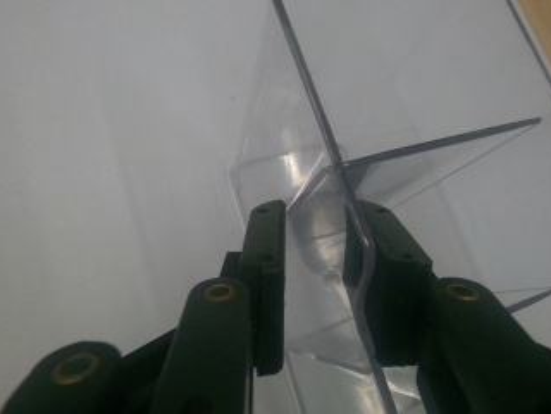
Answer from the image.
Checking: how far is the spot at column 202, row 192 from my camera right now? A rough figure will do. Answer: 168 millimetres.
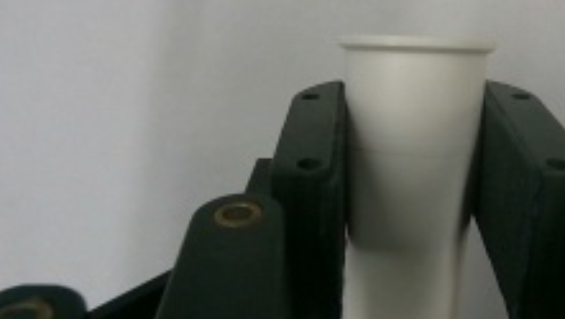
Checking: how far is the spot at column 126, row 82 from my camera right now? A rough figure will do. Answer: 168 millimetres.
